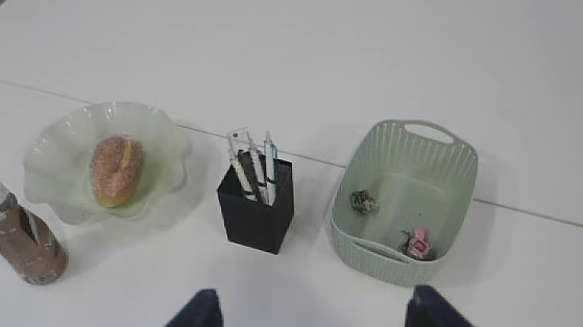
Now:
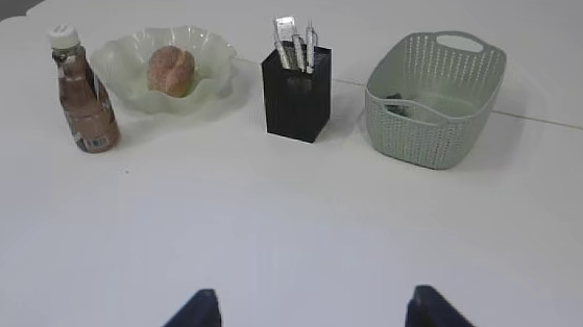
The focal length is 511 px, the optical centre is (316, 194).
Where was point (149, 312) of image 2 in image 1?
out of view
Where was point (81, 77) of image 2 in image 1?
[16, 228]
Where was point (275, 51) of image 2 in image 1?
[232, 168]
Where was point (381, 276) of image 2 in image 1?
out of view
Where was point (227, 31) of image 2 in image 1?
[176, 85]
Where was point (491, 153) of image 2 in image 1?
[462, 260]
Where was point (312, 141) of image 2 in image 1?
[276, 252]
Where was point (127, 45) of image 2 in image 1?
[62, 128]
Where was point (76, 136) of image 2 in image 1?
[19, 275]
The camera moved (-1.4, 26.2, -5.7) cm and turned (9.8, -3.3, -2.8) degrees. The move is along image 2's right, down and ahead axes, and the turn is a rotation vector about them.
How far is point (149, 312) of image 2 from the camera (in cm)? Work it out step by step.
In image 1: out of view, so can't triangulate
Estimated depth: about 50.6 cm
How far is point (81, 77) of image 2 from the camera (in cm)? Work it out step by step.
In image 1: (16, 228)
Lens distortion: small
With the camera's turn undone = (16, 228) rotated by (-9.8, 3.3, 2.8) degrees = (45, 301)
Parallax in y = 301 - 77 = 224 px
Pixels from centre = 301 - 194 = 107 px
Depth = (focal length * move down - pixels from centre * move ahead) / parallax = (511 * 26.2 - 107 * (-5.7)) / 224 = (13388.2 - (-609.9)) / 224 = 13998.1 / 224 = 62.5 cm
